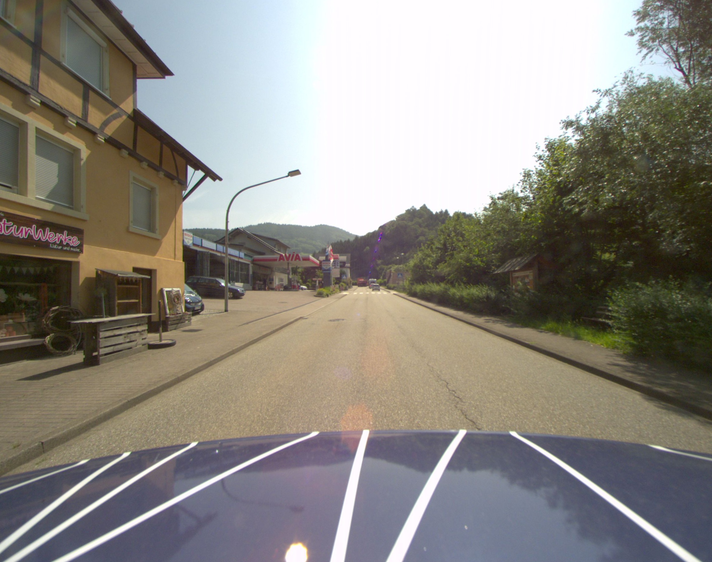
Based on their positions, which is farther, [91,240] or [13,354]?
[91,240]

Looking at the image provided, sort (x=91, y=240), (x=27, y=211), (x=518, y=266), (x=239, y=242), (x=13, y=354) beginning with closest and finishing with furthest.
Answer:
(x=13, y=354) → (x=27, y=211) → (x=91, y=240) → (x=518, y=266) → (x=239, y=242)

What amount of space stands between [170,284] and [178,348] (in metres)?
3.64

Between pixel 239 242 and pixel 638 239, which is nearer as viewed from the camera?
pixel 638 239

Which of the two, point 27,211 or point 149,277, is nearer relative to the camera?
point 27,211

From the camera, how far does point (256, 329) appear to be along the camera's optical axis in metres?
10.8

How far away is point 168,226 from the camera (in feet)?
34.1

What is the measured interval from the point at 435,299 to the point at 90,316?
66.2 feet

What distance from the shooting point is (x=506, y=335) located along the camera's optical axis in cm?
881

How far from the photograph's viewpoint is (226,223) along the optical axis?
14960 mm

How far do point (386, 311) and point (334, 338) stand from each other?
8507mm

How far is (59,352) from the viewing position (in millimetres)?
6644

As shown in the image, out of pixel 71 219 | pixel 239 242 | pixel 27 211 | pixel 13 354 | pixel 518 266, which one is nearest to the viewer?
pixel 13 354

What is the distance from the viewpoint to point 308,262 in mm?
41315

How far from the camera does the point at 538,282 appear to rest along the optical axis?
11.1 metres

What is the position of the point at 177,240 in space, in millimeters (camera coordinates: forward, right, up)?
(10842, -6536, 1481)

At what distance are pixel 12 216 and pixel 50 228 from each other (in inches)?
27.0

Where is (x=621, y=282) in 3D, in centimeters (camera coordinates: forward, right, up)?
(892, 861, -6)

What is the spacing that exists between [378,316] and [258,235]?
40.5 m

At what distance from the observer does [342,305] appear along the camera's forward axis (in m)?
22.8

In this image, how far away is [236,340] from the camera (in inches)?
346

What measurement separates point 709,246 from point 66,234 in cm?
1639

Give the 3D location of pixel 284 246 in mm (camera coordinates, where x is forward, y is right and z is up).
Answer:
(53826, -13172, 6431)
